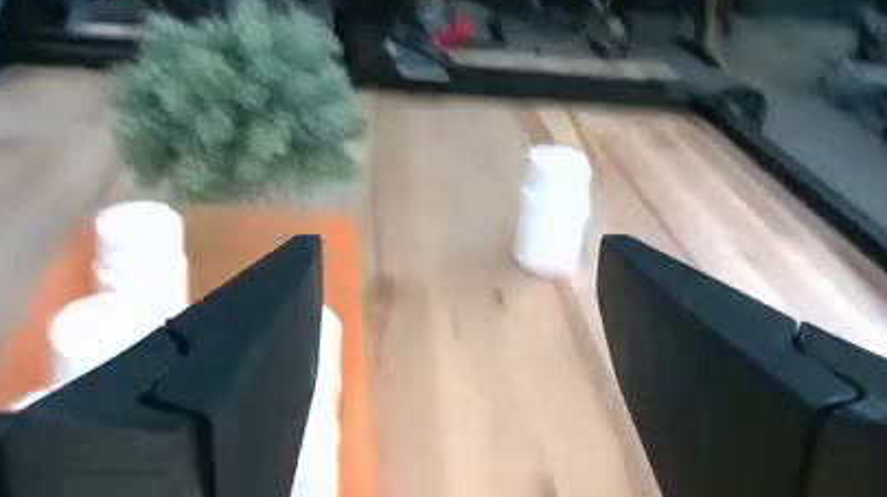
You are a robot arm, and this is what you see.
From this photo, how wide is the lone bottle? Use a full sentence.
The real-world width of the lone bottle is close to 43 mm.

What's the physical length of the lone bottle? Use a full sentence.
In the real world, the longest dimension of the lone bottle is about 82 mm.

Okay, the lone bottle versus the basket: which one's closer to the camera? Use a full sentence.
Comparing the lone bottle with the basket, the nearer to the camera is the basket.

